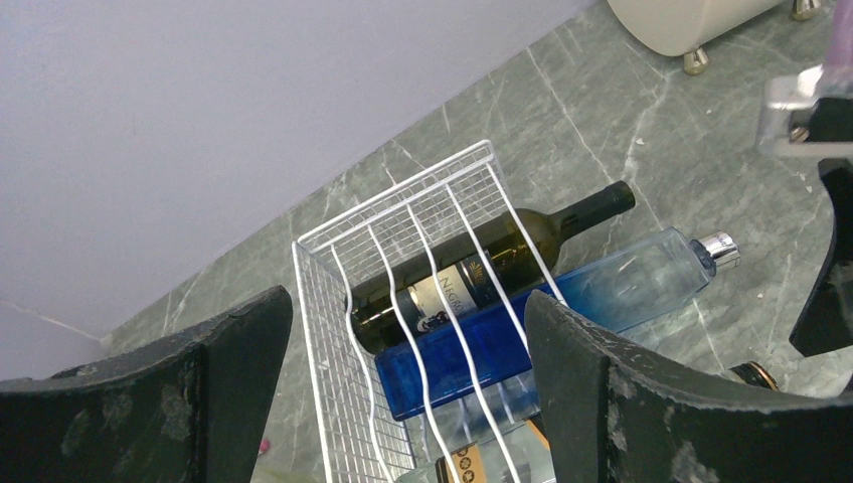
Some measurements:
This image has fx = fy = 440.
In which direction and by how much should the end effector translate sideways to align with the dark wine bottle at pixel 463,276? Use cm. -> Around 3.9 cm right.
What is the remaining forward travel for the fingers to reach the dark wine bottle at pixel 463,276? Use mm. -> 148 mm forward.
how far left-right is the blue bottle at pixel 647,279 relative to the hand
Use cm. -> About 18.1 cm right, I think.
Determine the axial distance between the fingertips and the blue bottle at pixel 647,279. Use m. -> 0.116 m forward.
